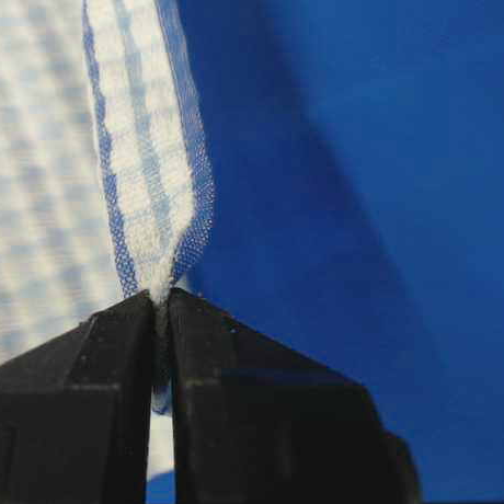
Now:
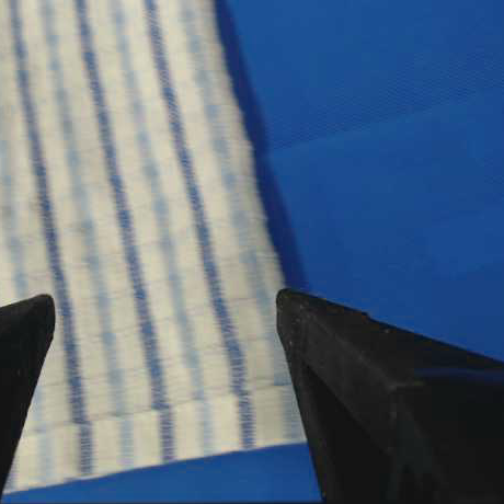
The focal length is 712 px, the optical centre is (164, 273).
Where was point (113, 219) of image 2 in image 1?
out of view
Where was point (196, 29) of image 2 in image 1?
out of view
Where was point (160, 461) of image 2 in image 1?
out of view
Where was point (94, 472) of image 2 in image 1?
out of view
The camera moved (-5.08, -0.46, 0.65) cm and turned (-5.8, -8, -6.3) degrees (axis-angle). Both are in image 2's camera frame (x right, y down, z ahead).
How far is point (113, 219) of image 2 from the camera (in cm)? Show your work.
In image 1: out of view, so can't triangulate
Depth ≈ 25.1 cm
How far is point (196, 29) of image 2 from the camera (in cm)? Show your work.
In image 1: out of view, so can't triangulate
Depth ≈ 26.6 cm
